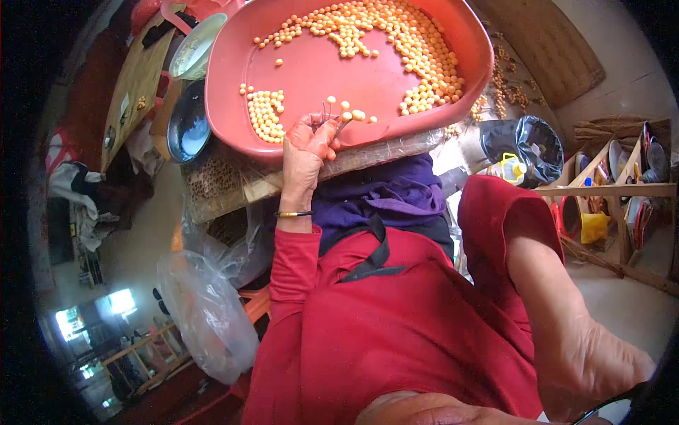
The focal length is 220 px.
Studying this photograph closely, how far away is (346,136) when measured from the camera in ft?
1.131

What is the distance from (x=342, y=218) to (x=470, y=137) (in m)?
0.679

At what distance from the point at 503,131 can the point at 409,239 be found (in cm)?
56.8

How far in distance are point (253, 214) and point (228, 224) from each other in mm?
186

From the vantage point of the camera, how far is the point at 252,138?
0.354 metres

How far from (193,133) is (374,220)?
476 mm

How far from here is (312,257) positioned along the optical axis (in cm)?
34.1

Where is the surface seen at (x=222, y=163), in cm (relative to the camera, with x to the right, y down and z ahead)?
(-29.8, -10.6, 39.1)

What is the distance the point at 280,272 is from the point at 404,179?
0.894 feet

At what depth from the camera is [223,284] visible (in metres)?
0.560

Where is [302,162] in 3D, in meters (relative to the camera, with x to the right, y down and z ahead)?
(-0.075, -0.064, 0.269)

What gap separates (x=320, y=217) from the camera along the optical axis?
1.564 ft

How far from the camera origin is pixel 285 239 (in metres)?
0.306

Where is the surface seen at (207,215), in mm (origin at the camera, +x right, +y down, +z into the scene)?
(-358, 5, 417)

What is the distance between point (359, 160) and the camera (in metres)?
0.363

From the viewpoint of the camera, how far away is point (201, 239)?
0.674 meters

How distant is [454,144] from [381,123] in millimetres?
584

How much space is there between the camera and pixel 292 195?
27.8cm
